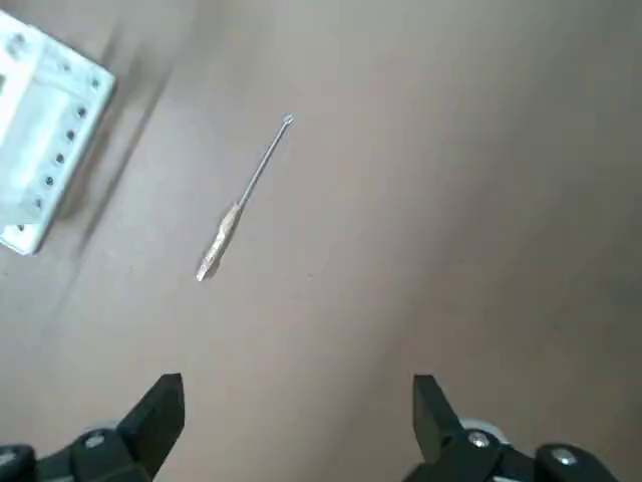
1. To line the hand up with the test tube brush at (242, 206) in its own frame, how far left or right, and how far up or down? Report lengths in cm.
left by 7.7 / up by 6.3
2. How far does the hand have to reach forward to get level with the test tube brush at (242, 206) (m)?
0.262
